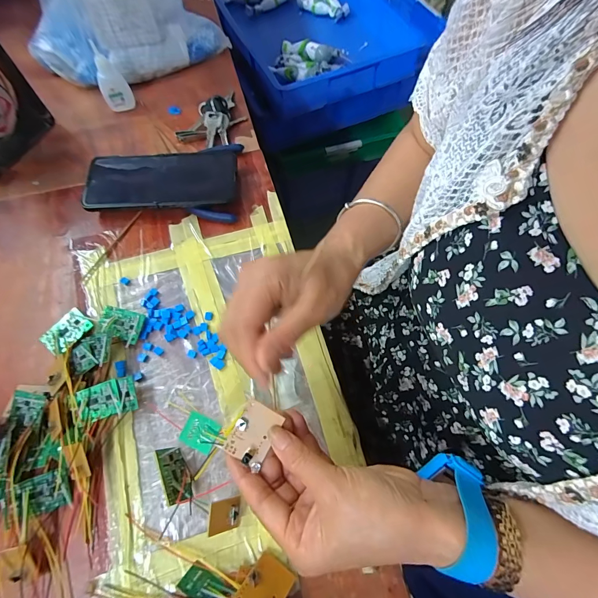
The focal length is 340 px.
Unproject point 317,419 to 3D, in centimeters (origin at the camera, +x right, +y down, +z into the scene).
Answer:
(1.7, 11.0, 31.2)

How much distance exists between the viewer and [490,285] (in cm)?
20.4

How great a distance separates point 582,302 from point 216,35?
0.62m

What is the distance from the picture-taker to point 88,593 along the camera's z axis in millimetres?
267

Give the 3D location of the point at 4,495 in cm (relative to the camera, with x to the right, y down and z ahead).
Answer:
(-23.9, 15.9, 27.7)

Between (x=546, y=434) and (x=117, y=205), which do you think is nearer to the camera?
(x=546, y=434)

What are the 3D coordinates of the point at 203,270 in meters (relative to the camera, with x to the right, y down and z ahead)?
(-0.105, -0.031, 0.375)

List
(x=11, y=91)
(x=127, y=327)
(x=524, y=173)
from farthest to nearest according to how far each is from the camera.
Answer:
(x=11, y=91) → (x=127, y=327) → (x=524, y=173)

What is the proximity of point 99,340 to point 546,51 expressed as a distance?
1.274ft

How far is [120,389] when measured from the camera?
0.31 m

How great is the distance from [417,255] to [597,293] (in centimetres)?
11.5

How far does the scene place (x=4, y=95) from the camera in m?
0.43

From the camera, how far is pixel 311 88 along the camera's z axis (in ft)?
2.46

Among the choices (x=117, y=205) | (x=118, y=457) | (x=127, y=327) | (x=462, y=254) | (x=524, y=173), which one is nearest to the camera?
(x=524, y=173)

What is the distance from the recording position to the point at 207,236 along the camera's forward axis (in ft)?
1.31

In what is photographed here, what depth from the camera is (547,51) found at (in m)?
0.17

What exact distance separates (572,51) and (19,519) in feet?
1.54

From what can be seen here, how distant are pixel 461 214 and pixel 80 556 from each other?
0.39 meters

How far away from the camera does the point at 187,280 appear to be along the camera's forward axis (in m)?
0.37

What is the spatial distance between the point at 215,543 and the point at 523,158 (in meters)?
0.34

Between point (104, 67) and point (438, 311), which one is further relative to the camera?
point (104, 67)

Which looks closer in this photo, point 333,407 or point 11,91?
point 333,407

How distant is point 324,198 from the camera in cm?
114.7
